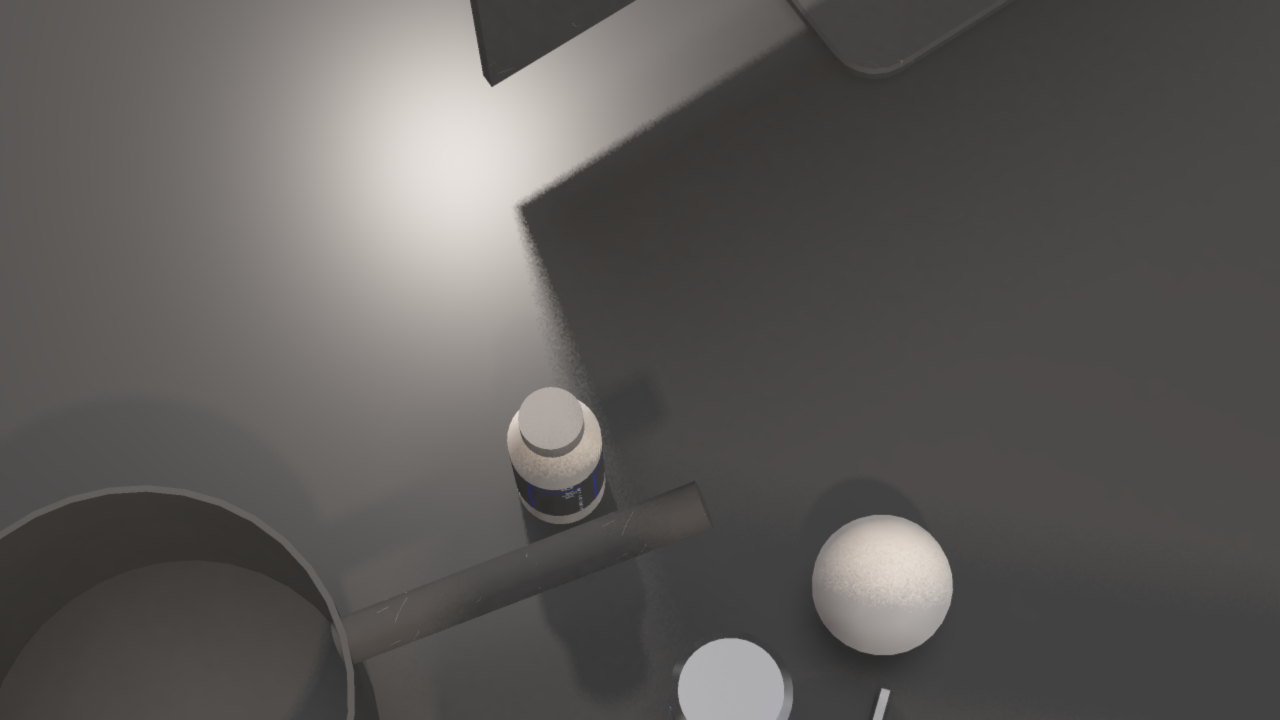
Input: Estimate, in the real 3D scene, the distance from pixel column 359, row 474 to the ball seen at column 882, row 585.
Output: Approximately 27.2cm
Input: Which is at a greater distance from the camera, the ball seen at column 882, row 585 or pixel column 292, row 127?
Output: Pixel column 292, row 127
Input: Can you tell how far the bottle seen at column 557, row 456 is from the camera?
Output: Approximately 101.1cm
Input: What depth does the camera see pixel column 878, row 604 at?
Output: Approximately 101.4cm
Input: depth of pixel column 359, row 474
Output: Approximately 110.4cm
